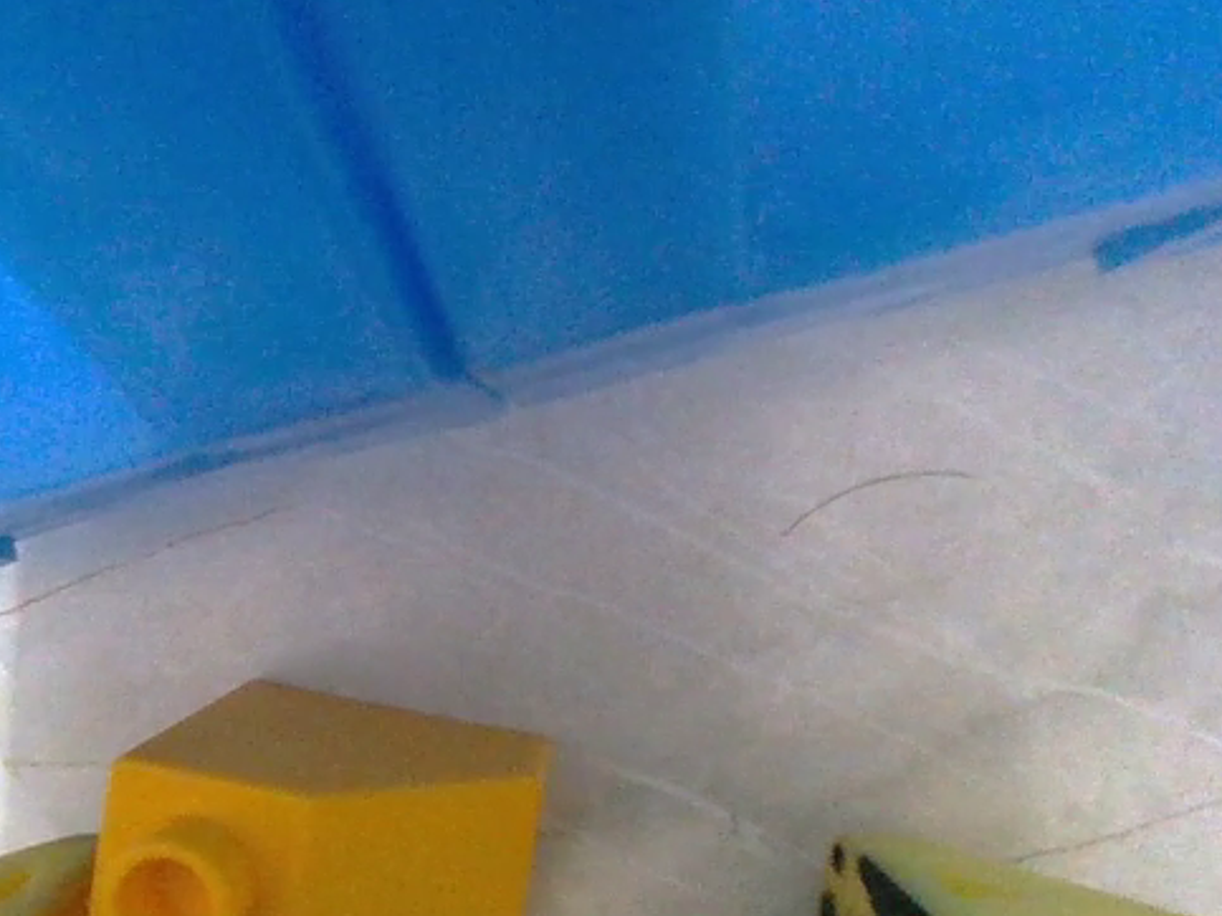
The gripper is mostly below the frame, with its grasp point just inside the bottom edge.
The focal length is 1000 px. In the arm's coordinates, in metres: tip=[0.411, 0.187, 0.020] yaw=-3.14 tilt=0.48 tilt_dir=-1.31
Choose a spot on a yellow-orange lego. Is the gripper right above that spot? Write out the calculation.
Yellow-orange lego: at (299, 914)
Going straight down, the gripper lands at: (479, 887)
Offset right in the image ≈ -0.009 m
Offset up in the image ≈ 0.006 m, ignoring height (the point only appears below the landing spot because of the viewpoint)
Image right, in the arm's axes = (cos(yaw), sin(yaw)) = (cos(-3.14), sin(-3.14)) = (-1.000, -0.002)
Image up, in the arm's axes = (-sin(yaw), cos(yaw)) = (0.002, -1.000)
Move = offset right * image right + offset up * image up = -0.009 * (-1.000, -0.002) + 0.006 * (0.002, -1.000) = (0.009, -0.006) m
Target = tip + move = (0.411, 0.187) + (0.009, -0.006) = (0.420, 0.181) m
Length of the move = sqrt(0.009^2 + (-0.006)^2) = 0.011 m
Lined up (within 0.02 m)? 0.011 < 0.02, so yes
